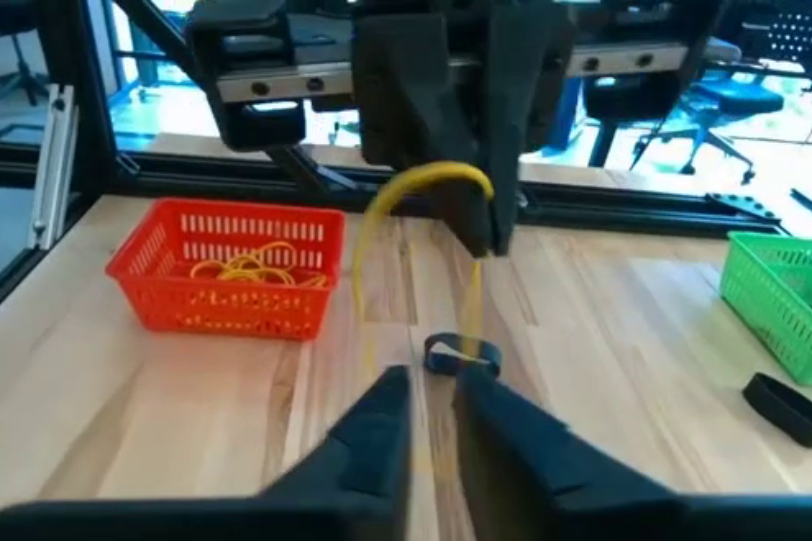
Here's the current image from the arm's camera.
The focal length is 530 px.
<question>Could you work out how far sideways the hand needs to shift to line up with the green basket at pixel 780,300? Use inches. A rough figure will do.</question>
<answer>Should be 12 in right.</answer>
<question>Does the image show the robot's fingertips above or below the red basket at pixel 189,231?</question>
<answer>The robot's fingertips appear below the red basket at pixel 189,231 in the image.</answer>
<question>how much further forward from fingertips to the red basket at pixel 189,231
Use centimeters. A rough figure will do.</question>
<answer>Something like 33 cm.</answer>
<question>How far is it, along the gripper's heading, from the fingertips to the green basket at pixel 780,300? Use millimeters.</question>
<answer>Estimated 296 mm.</answer>
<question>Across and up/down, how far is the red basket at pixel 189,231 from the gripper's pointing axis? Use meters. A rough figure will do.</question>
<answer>The in-plane displacement from the gripper axis to the red basket at pixel 189,231 amounts to 0.17 m left and 0.05 m down.</answer>
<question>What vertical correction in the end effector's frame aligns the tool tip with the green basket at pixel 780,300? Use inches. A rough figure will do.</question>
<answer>Move 4 in down.</answer>
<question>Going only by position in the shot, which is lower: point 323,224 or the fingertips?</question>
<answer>The fingertips are lower in the shot.</answer>
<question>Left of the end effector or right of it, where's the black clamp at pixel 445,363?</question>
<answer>I'd say right.</answer>
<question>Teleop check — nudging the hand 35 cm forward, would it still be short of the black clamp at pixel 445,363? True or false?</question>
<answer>false</answer>
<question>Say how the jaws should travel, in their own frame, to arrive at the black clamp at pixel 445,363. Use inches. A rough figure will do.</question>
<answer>Go 1 in right, 5 in down and 9 in forward.</answer>
